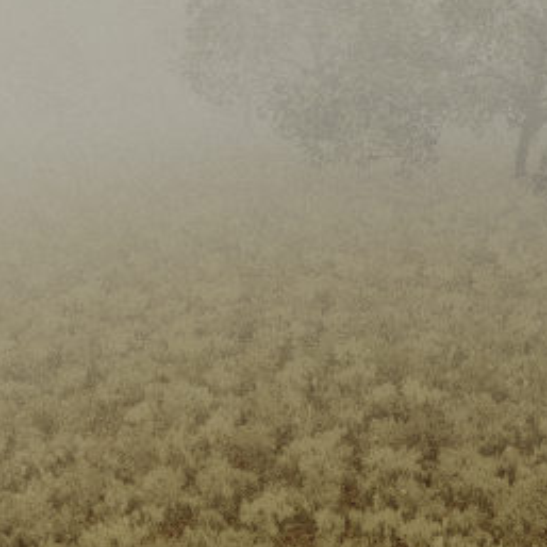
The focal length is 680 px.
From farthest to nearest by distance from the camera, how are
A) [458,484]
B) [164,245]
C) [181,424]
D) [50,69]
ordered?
1. [50,69]
2. [164,245]
3. [181,424]
4. [458,484]

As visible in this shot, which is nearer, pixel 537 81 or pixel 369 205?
pixel 369 205

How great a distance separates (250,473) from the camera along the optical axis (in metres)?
8.02

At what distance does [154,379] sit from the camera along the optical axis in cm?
1091

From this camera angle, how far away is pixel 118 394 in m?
9.99

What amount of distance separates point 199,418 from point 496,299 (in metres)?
6.74

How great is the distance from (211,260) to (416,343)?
693 centimetres

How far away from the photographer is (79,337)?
12.1 m

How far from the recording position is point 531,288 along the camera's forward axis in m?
14.3

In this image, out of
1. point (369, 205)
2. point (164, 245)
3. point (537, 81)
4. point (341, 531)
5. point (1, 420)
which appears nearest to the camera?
point (341, 531)

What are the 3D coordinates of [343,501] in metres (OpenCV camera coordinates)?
(0.83, 2.71, 7.78)

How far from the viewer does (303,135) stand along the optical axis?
84.2 feet

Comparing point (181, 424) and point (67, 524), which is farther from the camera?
point (181, 424)

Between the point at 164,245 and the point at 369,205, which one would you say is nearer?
the point at 164,245

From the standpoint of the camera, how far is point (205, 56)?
92.4ft

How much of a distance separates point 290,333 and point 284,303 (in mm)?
1550

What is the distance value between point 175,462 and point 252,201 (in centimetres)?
1690

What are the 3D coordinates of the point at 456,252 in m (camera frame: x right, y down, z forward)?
(4.44, -0.41, 16.94)

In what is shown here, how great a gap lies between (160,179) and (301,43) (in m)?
18.9

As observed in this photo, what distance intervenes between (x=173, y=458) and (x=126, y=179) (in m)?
23.4

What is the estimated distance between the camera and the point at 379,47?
981 inches
